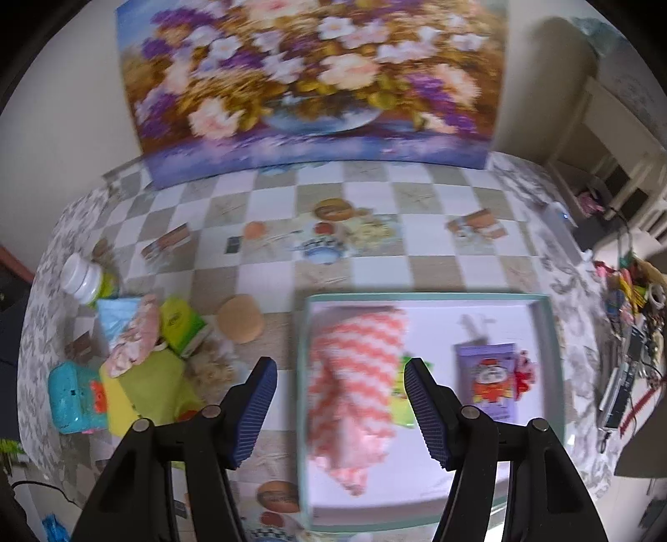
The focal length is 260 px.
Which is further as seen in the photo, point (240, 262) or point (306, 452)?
point (240, 262)

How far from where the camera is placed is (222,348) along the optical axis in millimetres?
252

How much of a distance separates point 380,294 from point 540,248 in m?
0.288

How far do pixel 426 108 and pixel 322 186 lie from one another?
20.0cm

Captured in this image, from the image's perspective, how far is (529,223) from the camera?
317 mm

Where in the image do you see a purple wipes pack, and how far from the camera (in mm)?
(485, 380), 209 mm

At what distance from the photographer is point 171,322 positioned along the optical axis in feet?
0.777

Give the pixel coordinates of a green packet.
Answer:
(402, 400)

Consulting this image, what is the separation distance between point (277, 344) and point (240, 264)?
10.9cm

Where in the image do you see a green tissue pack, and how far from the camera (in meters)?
(183, 325), 0.236 meters

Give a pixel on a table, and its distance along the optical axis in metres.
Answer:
(375,274), 0.283 metres

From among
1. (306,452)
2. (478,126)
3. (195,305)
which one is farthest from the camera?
(478,126)

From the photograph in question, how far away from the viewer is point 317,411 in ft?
0.695

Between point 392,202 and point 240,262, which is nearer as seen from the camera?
point 240,262

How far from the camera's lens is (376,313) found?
233 mm

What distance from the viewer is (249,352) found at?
9.88 inches

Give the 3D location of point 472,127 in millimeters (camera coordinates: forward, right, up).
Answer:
(301, 212, 262)

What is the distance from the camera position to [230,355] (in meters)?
0.250

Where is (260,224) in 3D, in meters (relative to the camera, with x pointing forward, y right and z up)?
(0.312, -0.100, 0.089)

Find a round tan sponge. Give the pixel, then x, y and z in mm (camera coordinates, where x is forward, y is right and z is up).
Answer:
[241, 319], at (262, -105, -28)

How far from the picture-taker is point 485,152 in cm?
33.3

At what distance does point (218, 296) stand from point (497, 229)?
382mm
